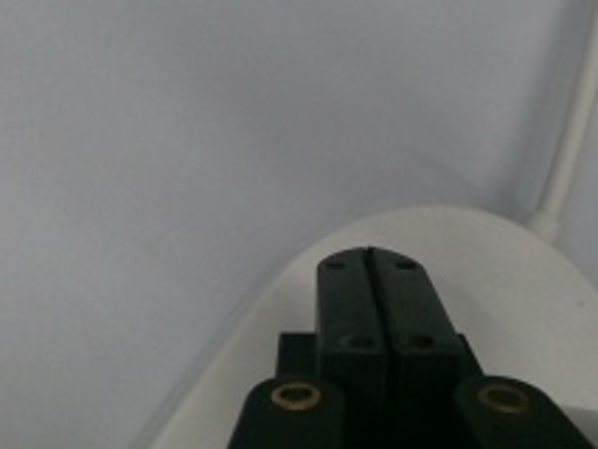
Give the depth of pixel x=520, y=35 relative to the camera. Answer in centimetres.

About 18.4 cm.

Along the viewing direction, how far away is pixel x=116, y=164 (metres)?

0.150 m.

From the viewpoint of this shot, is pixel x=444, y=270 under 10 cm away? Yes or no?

No

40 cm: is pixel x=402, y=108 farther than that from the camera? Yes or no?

No

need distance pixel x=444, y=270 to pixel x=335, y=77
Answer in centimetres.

My estimate is 6.3 cm.

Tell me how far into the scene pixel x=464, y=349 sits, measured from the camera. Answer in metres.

Roughly 0.086 m from the viewpoint.

